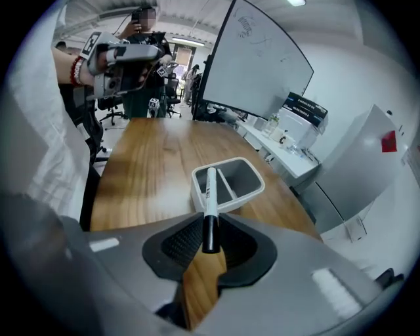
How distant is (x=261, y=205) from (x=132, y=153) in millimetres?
403

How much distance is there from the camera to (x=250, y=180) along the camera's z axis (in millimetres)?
206

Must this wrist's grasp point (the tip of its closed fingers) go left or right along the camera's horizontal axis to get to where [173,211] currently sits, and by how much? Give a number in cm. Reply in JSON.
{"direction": "left", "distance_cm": 6.9}

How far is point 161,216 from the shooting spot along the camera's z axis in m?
0.16

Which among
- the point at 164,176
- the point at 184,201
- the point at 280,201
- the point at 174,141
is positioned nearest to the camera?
the point at 184,201

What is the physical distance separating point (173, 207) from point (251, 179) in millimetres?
174

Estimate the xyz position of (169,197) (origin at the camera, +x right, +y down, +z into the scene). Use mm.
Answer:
(-91, 70, 200)

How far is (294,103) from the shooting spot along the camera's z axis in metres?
0.61

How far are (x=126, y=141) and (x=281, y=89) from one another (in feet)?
4.25

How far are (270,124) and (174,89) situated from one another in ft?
8.78

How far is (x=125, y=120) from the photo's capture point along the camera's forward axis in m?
1.80

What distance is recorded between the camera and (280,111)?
2.159 feet

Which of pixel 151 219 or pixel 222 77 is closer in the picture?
pixel 151 219

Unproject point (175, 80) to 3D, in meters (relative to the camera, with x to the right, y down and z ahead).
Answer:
(-1.014, -2.370, 2.185)

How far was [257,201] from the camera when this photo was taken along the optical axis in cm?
25.5

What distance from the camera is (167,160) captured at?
0.27m

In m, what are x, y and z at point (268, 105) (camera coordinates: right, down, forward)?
(0.574, -0.601, 0.843)

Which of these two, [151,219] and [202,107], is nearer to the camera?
[151,219]

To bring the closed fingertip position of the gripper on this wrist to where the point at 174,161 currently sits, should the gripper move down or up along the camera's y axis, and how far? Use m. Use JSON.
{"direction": "up", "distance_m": 0.062}

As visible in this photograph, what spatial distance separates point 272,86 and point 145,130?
107.6 cm

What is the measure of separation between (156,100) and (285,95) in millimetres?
1296

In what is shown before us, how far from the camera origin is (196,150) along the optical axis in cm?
35.1

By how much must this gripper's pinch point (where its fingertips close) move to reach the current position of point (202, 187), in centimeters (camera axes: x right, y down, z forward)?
(-1.5, 0.2, 12.4)

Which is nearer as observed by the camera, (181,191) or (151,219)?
(151,219)

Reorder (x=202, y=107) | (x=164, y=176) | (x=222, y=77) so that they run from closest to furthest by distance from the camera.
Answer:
(x=164, y=176) → (x=222, y=77) → (x=202, y=107)

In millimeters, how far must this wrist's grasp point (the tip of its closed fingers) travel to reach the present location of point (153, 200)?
138

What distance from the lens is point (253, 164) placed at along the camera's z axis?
1.274 ft
